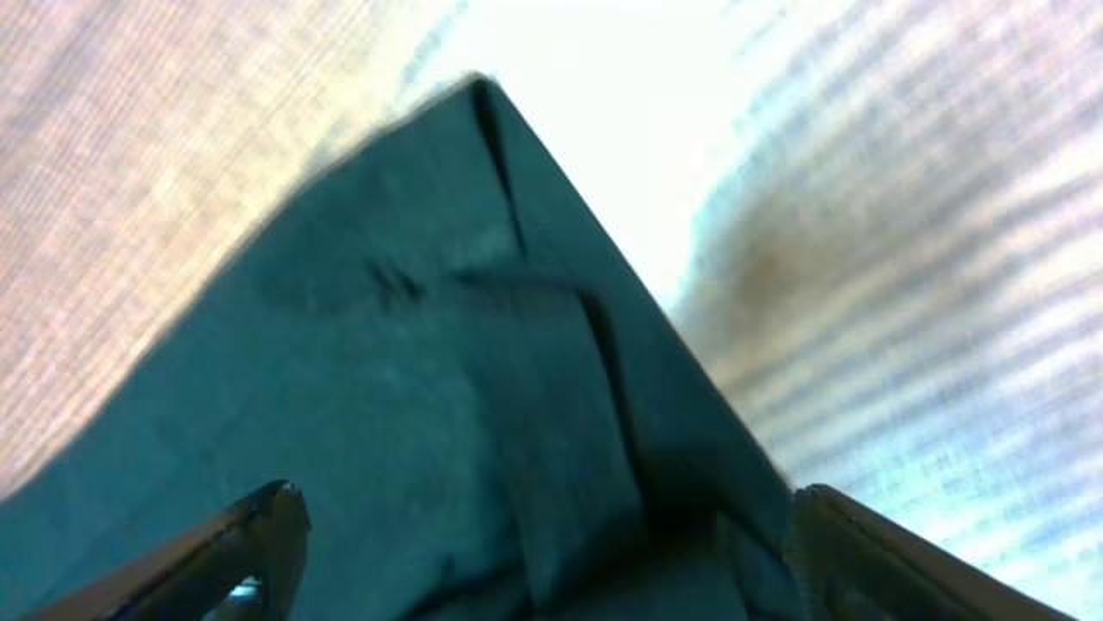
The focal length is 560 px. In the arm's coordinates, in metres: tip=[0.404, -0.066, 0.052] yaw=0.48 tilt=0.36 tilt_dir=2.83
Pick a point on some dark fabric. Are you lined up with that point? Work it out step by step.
Dark fabric: pixel (426, 361)
Spot straight below the gripper: (602, 403)
Gap right in the image ~ -0.052 m
Gap up in the image ~ 0.008 m
Image right, in the arm's axes = (cos(yaw), sin(yaw)) = (cos(0.48), sin(0.48)) = (0.887, 0.462)
Image up, in the arm's axes = (-sin(yaw), cos(yaw)) = (-0.462, 0.887)
Move = gap right * image right + gap up * image up = -0.052 * (0.887, 0.462) + 0.008 * (-0.462, 0.887) = (-0.050, -0.017) m
Target = tip + move = (0.404, -0.066) + (-0.050, -0.017) = (0.354, -0.083) m
Length of the move = sqrt((-0.050)**2 + (-0.017)**2) = 0.053 m
Lined up (within 0.02 m)? 0.053 >= 0.02, so no
